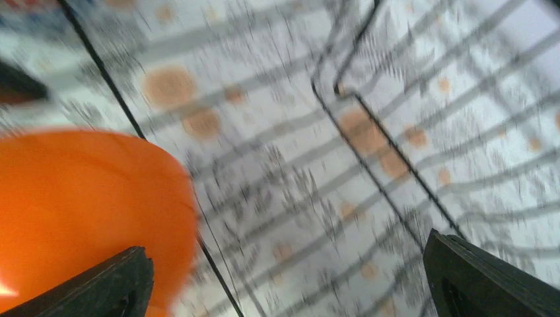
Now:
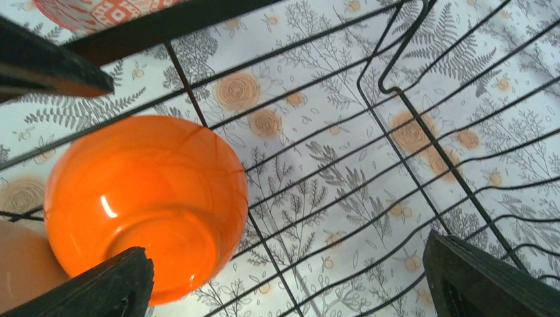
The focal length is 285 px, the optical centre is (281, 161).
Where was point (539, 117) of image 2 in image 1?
[478, 114]
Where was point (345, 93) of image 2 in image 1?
[290, 90]
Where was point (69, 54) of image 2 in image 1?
moved
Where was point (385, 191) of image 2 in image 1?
[337, 193]
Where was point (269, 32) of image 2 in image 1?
[205, 25]
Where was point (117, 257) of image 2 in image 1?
on the gripper
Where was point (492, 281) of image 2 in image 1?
on the gripper
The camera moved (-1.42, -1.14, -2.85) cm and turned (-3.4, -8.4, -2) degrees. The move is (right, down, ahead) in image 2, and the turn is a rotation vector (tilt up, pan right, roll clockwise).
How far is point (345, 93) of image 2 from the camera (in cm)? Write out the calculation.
Same point in image 1: (290, 90)
Lens distortion: small
Without the rotation = (290, 90) rotated by (3.4, 8.4, 2) degrees = (336, 72)
Parallax in y = 72 − 93 = -21 px
Pixels from centre = 72 − 161 = -89 px
Depth = (focal length × move down − pixels from centre × move ahead) / parallax = (285 × (-1.14) − (-89) × (-2.85)) / (-21) = (-324.9 − 253.65) / (-21) = -578.55 / (-21) = 27.5 cm
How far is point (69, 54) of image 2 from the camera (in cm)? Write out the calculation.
Same point in image 1: it moved, so can't triangulate
Depth by eye ≈ 7.7 cm
